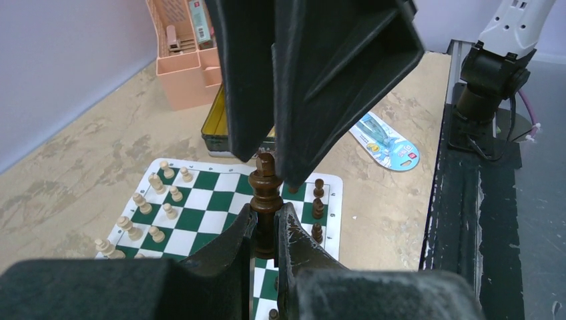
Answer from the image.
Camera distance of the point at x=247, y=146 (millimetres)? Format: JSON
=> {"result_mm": 154}
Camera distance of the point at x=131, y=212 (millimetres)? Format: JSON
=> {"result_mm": 446}
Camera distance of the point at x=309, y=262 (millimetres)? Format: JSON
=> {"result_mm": 80}
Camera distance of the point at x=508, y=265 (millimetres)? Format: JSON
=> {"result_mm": 360}
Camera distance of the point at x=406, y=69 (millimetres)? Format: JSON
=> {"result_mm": 121}
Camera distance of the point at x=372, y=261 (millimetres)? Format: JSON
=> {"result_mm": 381}
